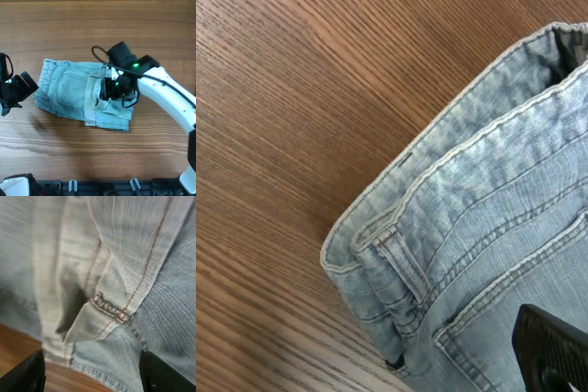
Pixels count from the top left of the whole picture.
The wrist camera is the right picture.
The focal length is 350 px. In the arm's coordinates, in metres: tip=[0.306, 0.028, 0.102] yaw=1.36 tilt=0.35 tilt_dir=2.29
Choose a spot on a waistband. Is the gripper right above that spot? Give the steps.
Waistband: at (475, 130)
Going straight down, the gripper lands at: (302, 218)
Error right in the picture ~ 0.097 m
Error up in the picture ~ 0.052 m
Picture right, in the arm's axes = (cos(yaw), sin(yaw)) = (cos(1.36), sin(1.36)) = (0.209, 0.978)
Picture up, in the arm's axes = (-sin(yaw), cos(yaw)) = (-0.978, 0.209)
Move = error right * picture right + error up * picture up = 0.097 * (0.209, 0.978) + 0.052 * (-0.978, 0.209) = (-0.031, 0.106) m
Goal = tip + move = (0.306, 0.028) + (-0.031, 0.106) = (0.275, 0.134) m
Length of the move = sqrt((-0.031)**2 + 0.106**2) = 0.110 m
Lined up (within 0.02 m)? 0.110 >= 0.02, so no
